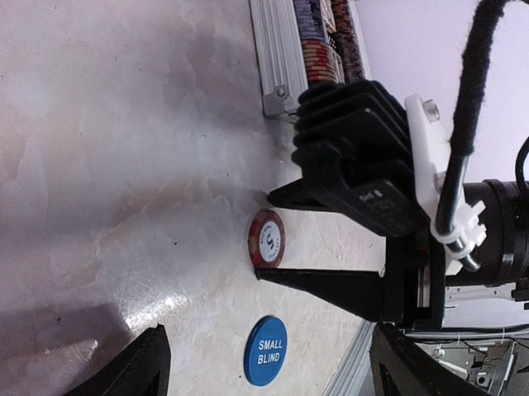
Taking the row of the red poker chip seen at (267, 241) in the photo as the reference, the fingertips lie below it.
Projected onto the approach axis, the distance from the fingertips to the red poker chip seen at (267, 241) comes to 9 cm.
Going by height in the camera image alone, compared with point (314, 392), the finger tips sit higher.
